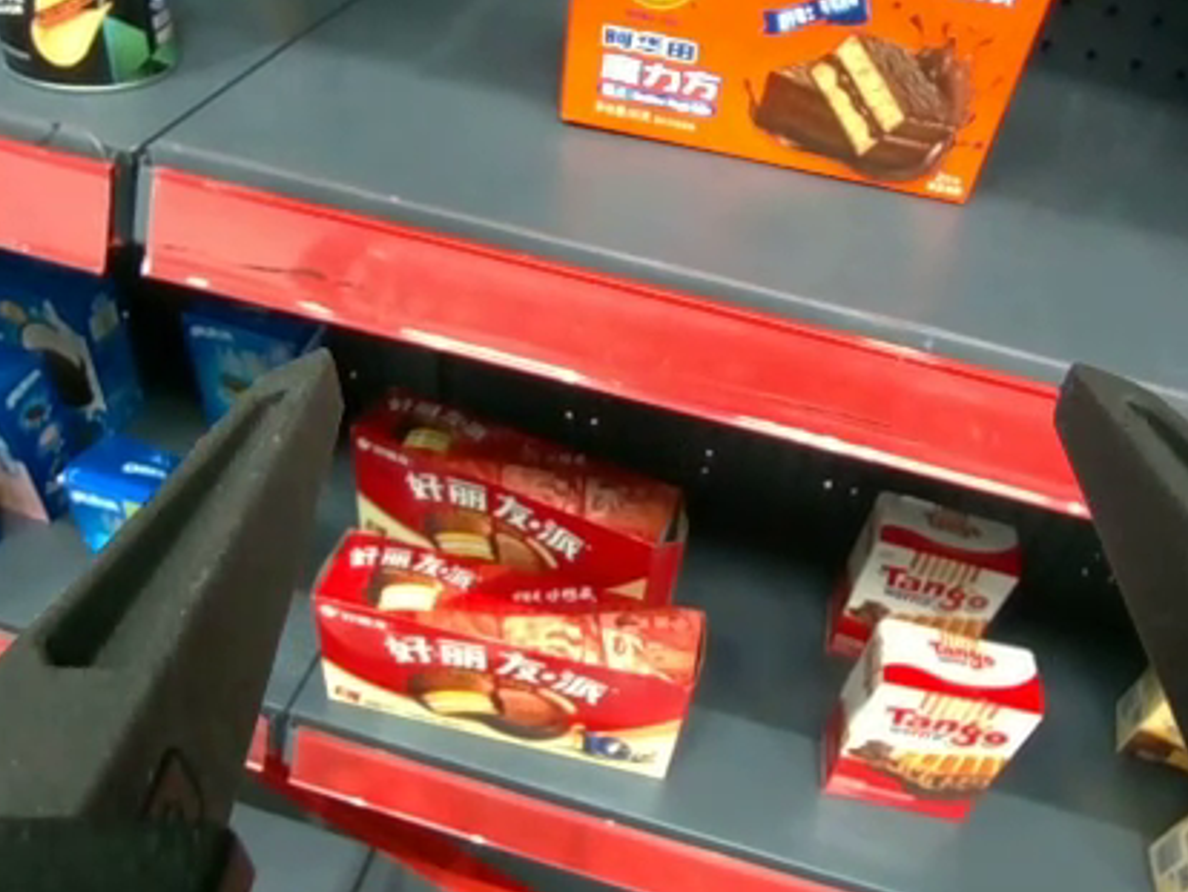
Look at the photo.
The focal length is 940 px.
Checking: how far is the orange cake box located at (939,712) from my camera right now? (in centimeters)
56.2 centimeters
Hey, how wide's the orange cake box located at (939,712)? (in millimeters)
112 millimeters
